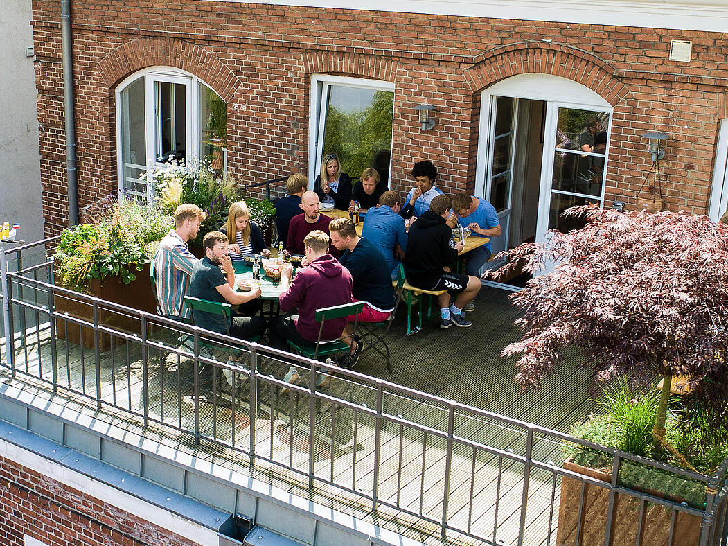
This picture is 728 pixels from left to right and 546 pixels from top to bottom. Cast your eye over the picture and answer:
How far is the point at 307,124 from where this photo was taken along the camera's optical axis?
11.4 meters

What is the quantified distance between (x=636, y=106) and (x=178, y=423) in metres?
5.50

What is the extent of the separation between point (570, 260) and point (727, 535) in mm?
1863

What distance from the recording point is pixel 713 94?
8.50m

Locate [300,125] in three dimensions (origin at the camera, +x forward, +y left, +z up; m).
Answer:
(11.33, 0.81, 1.89)

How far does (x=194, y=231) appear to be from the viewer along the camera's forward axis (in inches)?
295

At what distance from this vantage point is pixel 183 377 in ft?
23.6

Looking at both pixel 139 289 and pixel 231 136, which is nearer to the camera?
pixel 139 289

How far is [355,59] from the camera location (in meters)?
10.5

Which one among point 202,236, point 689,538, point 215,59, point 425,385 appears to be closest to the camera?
point 689,538

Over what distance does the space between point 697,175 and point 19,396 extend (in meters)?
6.71

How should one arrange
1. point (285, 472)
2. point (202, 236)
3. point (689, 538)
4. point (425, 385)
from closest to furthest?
point (689, 538), point (285, 472), point (425, 385), point (202, 236)

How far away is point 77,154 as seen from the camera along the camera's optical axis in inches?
528

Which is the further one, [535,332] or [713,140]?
[713,140]

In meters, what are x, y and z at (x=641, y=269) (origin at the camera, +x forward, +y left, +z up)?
(4.86, -1.53, 0.02)

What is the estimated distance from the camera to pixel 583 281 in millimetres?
4968

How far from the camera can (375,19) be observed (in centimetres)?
1024

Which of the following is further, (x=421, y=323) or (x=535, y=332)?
(x=421, y=323)

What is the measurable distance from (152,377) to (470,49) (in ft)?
16.7

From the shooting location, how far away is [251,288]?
7615 mm

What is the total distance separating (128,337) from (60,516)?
1.80 metres

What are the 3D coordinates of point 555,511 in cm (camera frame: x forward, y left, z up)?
(599, -130, -162)

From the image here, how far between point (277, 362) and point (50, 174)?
877 cm
